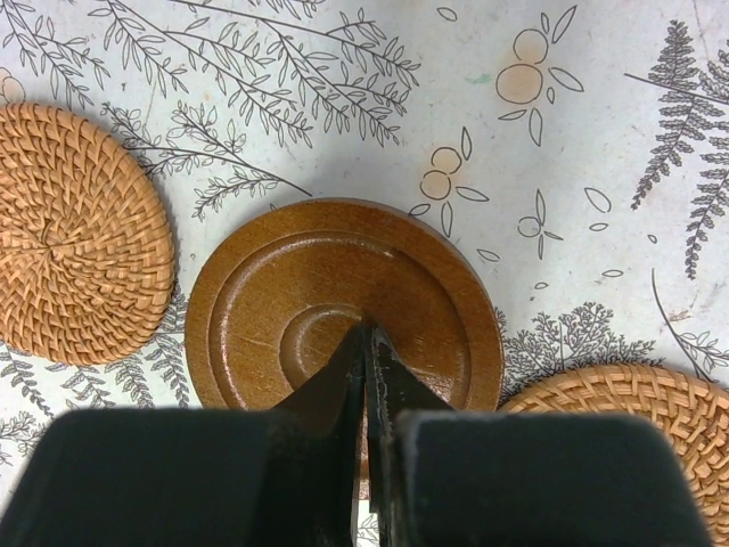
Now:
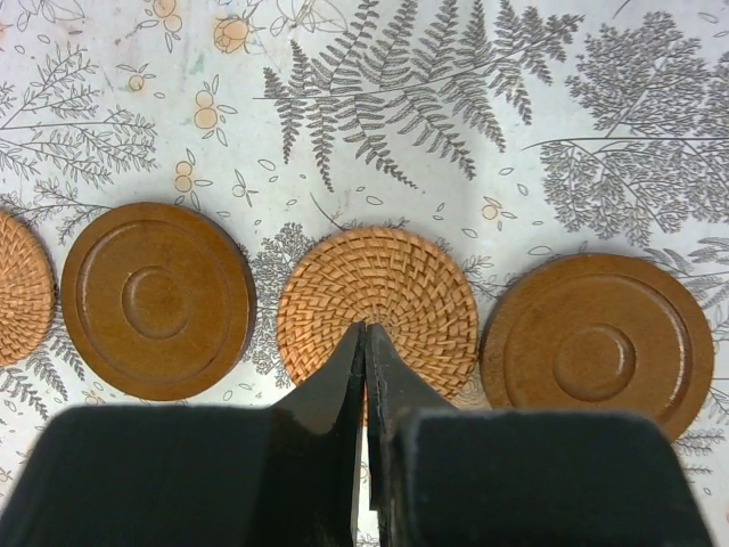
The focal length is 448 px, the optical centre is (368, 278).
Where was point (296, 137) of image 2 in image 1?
[673, 169]
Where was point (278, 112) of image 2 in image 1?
[661, 114]
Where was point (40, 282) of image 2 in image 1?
[155, 271]
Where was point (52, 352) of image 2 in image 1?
[148, 363]
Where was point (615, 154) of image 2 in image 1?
out of view
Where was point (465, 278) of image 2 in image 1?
out of view
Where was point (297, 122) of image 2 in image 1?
[688, 144]
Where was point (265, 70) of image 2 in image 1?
[674, 26]
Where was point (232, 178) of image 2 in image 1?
[528, 203]
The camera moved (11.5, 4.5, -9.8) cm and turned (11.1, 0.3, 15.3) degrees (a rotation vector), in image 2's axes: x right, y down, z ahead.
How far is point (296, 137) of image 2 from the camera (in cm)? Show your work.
Match in image 1: (673, 169)
Lens distortion: small
Without the rotation = (673, 169) rotated by (-11.1, -0.3, -15.3) degrees = (630, 185)
Parallax in x = 630 - 296 = 334 px
Pixels from centre = 630 - 368 = 262 px
Depth = (focal length * move right - pixels from centre * move ahead) / parallax = (448 * 11.5 - 262 * (-9.8)) / 334 = (5152 - (-2567.6)) / 334 = 7719.6 / 334 = 23.1 cm
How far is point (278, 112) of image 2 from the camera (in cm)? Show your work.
Match in image 1: (661, 114)
Lens distortion: small
Without the rotation = (661, 114) rotated by (-11.1, -0.3, -15.3) degrees = (600, 141)
Parallax in x = 600 - 278 = 322 px
Pixels from centre = 600 - 368 = 232 px
Depth = (focal length * move right - pixels from centre * move ahead) / parallax = (448 * 11.5 - 232 * (-9.8)) / 322 = (5152 - (-2273.6)) / 322 = 7425.6 / 322 = 23.1 cm
